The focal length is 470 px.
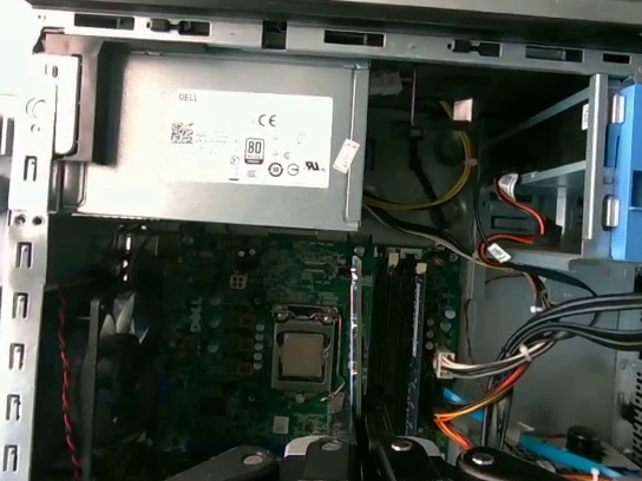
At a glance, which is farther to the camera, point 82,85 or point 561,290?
point 561,290

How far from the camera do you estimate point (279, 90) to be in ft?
0.711

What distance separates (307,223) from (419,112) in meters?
0.076

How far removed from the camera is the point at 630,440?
37.2 centimetres

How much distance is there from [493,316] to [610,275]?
0.299 ft

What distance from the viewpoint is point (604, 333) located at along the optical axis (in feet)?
0.901

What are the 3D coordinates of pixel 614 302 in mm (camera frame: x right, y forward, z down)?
(176, 276, 37)

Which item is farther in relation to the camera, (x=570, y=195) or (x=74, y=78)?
(x=570, y=195)

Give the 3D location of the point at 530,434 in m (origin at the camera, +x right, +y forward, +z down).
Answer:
(0.171, 0.380, 0.159)

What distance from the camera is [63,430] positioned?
22.1 cm

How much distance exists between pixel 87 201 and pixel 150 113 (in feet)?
0.163

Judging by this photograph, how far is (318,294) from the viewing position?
36.1 centimetres

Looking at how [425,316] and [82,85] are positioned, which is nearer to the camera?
[82,85]

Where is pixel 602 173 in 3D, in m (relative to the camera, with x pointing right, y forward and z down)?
(0.129, 0.211, -0.031)

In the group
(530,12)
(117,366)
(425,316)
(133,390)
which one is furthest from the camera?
(425,316)

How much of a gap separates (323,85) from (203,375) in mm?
246

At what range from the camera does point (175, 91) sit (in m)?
0.216

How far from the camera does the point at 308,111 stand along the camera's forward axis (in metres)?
0.217

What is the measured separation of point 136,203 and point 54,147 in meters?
0.041

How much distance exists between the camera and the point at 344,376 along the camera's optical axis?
36.1 cm

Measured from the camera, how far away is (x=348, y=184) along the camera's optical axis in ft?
0.715

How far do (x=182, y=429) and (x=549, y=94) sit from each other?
13.48 inches

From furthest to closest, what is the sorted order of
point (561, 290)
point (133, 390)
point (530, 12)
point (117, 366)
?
1. point (561, 290)
2. point (133, 390)
3. point (117, 366)
4. point (530, 12)
